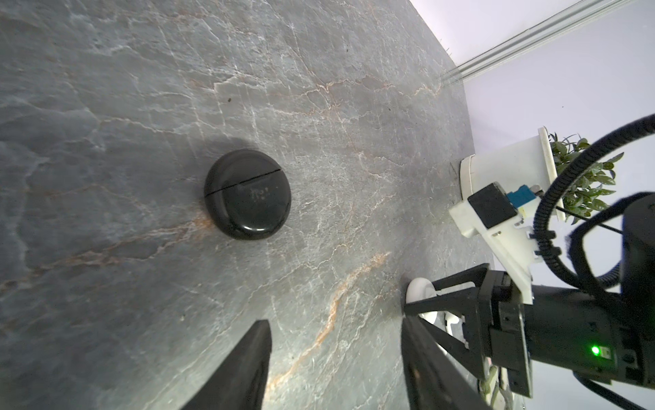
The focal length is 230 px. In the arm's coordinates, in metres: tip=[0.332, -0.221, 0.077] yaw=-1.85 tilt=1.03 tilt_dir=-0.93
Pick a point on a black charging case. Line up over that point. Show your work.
Black charging case: pixel (247, 194)
Spot straight below the gripper: (254, 316)
Offset right in the image ≈ -0.021 m
Offset up in the image ≈ 0.060 m
Image right, in the arm's axes = (cos(yaw), sin(yaw)) = (cos(-1.85), sin(-1.85)) = (-0.276, -0.961)
Image up, in the arm's axes = (-sin(yaw), cos(yaw)) = (0.961, -0.276)
Move = offset right · image right + offset up · image up = -0.021 · (-0.276, -0.961) + 0.060 · (0.961, -0.276) = (0.063, 0.004) m
Target = tip + move = (0.332, -0.221) + (0.063, 0.004) = (0.395, -0.217) m
Length of the move = √(0.063² + 0.004²) = 0.063 m
Already lined up (within 0.02 m)? 0.063 ≥ 0.02, so no
